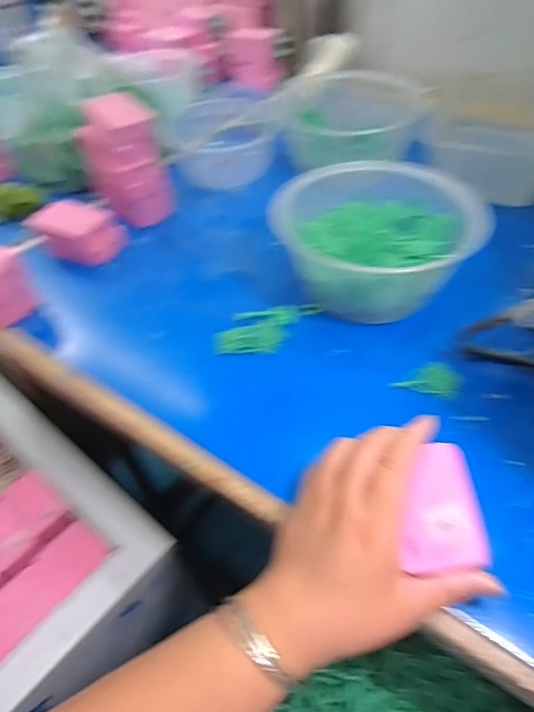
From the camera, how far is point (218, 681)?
8.96 inches

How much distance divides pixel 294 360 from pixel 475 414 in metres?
0.147

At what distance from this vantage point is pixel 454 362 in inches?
14.44

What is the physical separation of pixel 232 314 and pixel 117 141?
0.684 ft

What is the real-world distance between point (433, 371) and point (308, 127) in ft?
1.162

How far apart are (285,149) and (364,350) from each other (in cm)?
30.9

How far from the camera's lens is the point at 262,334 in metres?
0.406

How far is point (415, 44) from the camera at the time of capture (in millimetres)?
726

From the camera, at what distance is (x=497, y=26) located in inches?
25.72

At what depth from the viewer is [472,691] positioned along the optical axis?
12.45 inches

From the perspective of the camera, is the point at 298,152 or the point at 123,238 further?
the point at 298,152

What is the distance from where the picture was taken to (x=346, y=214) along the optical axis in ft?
1.430

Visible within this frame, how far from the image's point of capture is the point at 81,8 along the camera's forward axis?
93.7cm

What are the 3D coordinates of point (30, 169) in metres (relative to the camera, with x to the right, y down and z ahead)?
(-0.286, -0.224, 0.596)

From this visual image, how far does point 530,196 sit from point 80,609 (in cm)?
63.1

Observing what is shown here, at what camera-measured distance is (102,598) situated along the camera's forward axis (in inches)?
16.32

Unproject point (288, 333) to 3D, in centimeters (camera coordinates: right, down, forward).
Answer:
(1.9, -1.8, 40.6)

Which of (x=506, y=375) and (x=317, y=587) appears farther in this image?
(x=506, y=375)

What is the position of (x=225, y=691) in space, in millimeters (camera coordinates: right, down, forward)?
(-20, 169, 226)

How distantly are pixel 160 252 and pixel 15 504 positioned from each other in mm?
311

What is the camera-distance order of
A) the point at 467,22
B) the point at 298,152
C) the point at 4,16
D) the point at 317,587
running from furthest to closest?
1. the point at 4,16
2. the point at 467,22
3. the point at 298,152
4. the point at 317,587

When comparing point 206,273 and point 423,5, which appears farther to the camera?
point 423,5

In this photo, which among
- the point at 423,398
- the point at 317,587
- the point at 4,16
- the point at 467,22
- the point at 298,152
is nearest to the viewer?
the point at 317,587
